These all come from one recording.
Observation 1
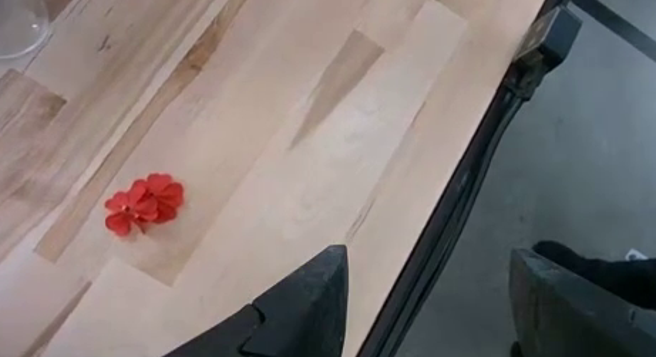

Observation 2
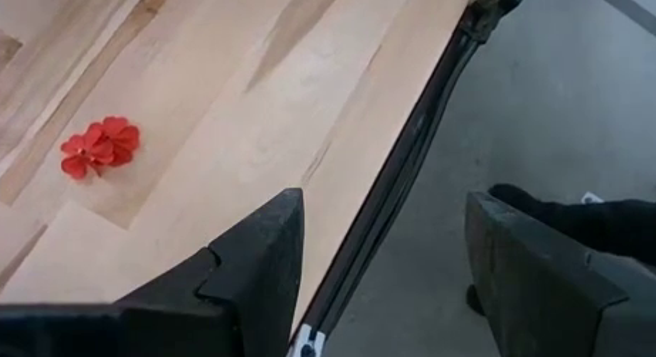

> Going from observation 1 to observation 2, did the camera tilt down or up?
Down.
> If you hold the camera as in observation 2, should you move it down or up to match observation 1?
Up.
